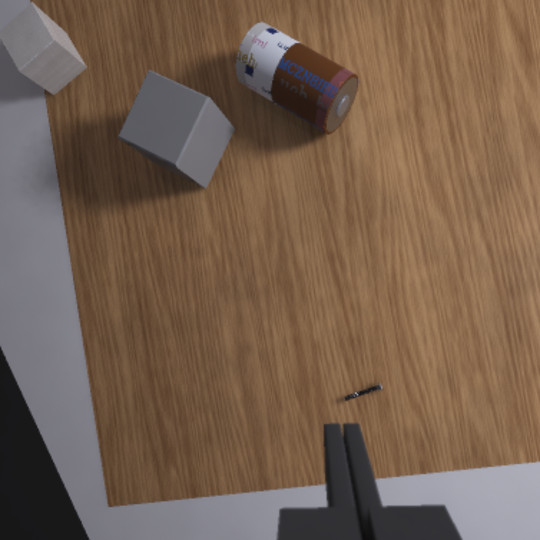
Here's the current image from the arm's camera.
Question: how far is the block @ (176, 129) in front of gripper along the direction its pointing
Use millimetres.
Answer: 119 mm

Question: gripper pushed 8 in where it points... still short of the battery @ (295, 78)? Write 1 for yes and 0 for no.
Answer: 0

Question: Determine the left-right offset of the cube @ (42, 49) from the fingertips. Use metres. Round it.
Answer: 0.17 m to the left

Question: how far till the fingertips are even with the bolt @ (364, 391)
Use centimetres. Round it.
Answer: 11 cm

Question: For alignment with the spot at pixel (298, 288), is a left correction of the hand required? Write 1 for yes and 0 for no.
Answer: 1

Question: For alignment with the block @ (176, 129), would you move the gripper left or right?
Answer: left

